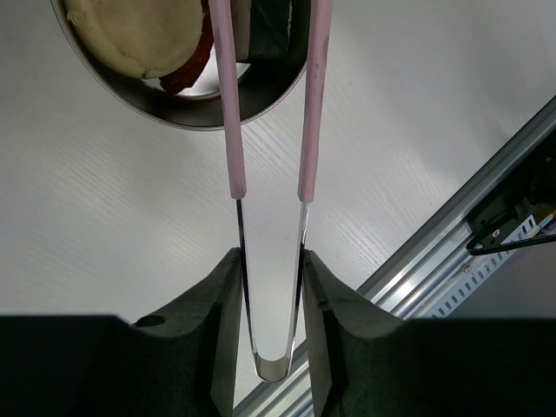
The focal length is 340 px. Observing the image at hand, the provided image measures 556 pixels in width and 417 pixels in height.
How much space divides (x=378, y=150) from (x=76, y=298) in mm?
263

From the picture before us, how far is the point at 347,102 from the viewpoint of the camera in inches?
10.13

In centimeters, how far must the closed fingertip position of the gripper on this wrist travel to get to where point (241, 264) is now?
2.6

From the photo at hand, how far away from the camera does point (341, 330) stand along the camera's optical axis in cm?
6.0

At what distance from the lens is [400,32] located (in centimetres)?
24.9

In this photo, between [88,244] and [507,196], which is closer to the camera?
[88,244]

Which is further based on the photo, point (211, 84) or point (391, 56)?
point (391, 56)

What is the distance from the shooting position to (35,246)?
220 millimetres

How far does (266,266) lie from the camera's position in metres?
0.296

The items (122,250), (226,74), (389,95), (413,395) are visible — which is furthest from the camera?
(389,95)

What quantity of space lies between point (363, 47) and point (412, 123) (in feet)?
0.267

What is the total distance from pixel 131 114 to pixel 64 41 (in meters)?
0.049

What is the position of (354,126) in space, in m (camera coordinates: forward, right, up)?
(0.269, 0.059, 0.068)

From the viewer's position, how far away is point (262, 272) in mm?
297

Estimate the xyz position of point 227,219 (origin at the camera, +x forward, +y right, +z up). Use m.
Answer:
(0.262, -0.040, -0.006)

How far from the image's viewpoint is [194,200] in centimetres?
24.6

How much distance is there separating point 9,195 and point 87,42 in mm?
123

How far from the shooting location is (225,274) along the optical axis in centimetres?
10.7

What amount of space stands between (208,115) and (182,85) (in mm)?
29

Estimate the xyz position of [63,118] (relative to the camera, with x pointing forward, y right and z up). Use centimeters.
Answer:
(19.6, -12.6, 5.4)

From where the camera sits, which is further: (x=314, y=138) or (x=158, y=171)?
(x=158, y=171)

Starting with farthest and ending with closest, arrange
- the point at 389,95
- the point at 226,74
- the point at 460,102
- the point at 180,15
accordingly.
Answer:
the point at 460,102
the point at 389,95
the point at 180,15
the point at 226,74

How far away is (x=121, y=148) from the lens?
21.4 cm

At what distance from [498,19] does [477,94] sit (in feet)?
0.191

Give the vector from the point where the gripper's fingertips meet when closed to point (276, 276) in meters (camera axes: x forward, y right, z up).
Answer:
(0.155, 0.000, -0.039)

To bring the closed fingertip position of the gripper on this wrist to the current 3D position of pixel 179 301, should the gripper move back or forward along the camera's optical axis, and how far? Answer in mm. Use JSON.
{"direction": "back", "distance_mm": 62}

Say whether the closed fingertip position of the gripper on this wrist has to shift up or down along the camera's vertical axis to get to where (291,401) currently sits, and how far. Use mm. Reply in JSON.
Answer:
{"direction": "down", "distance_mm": 201}
